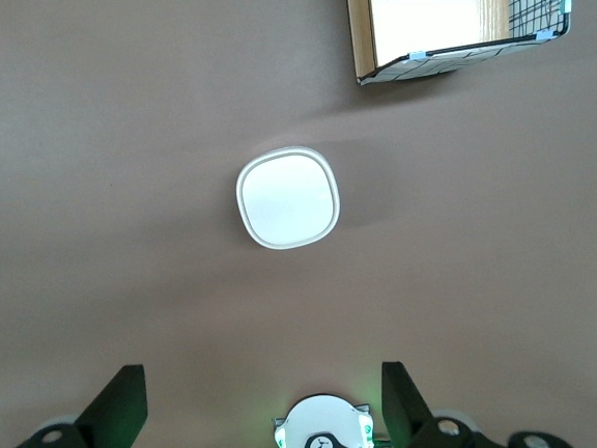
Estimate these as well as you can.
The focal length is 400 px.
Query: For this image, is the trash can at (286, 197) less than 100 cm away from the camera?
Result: Yep
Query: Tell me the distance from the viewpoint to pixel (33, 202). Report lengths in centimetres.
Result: About 67.0 cm
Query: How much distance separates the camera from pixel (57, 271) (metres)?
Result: About 0.700 m
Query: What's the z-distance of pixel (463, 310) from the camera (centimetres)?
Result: About 72.4 cm
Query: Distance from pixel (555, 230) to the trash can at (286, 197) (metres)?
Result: About 0.487 m
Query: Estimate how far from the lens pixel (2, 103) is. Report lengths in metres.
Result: About 0.630 m
